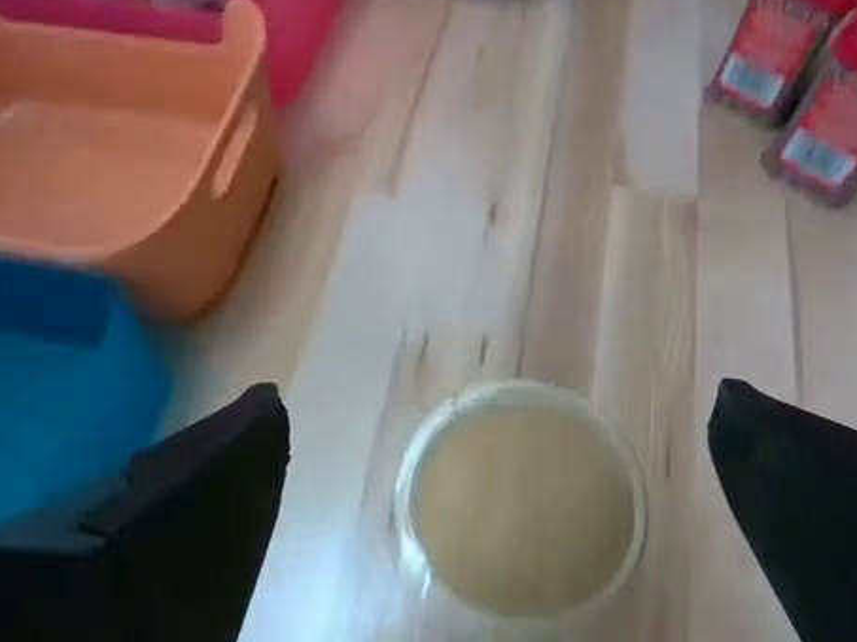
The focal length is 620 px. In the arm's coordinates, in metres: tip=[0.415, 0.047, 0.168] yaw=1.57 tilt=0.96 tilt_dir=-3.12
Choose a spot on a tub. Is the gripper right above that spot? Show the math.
Tub: pixel (523, 502)
Going straight down, the gripper lands at: (493, 486)
Gap right in the picture ≈ 0.007 m
Gap up in the picture ≈ -0.004 m
Picture right, in the arm's axes = (cos(yaw), sin(yaw)) = (cos(1.57), sin(1.57)) = (0.001, 1.000)
Picture up, in the arm's axes = (-sin(yaw), cos(yaw)) = (-1.000, 0.001)
Move = gap right * picture right + gap up * picture up = 0.007 * (0.001, 1.000) + (-0.004) * (-1.000, 0.001) = (0.004, 0.007) m
New position = tip + move = (0.415, 0.047) + (0.004, 0.007) = (0.419, 0.054) m
Length of the move = sqrt(0.004^2 + 0.007^2) = 0.008 m
Lined up (within 0.02 m)? 0.008 < 0.02, so yes
